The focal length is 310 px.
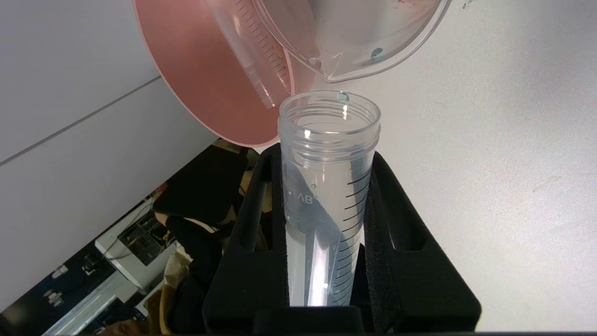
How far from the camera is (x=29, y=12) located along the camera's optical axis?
0.781 ft

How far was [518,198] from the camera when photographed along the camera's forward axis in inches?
9.29

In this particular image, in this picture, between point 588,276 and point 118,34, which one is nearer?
point 588,276

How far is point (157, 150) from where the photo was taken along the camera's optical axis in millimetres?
585

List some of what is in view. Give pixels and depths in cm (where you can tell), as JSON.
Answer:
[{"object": "pink bowl", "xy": [205, 75], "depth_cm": 28.3}, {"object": "small clear beaker", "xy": [356, 35]}, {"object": "empty clear tube", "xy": [251, 46]}]

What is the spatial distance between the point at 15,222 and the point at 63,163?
0.321 ft

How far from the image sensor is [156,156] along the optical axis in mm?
599

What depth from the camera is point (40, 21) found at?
0.814 ft

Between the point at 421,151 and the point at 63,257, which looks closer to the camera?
the point at 421,151

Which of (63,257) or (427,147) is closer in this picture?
(427,147)

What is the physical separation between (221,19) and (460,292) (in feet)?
0.78

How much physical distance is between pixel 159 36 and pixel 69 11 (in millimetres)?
86

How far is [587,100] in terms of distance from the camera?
17.4 centimetres

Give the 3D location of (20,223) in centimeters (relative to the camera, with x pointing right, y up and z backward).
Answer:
(-36.3, -7.3, -40.3)

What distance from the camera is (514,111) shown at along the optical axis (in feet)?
0.66

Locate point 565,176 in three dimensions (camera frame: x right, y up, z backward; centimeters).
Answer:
(17.5, -0.6, -20.6)

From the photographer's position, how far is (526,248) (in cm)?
25.8

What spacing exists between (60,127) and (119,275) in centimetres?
214.0
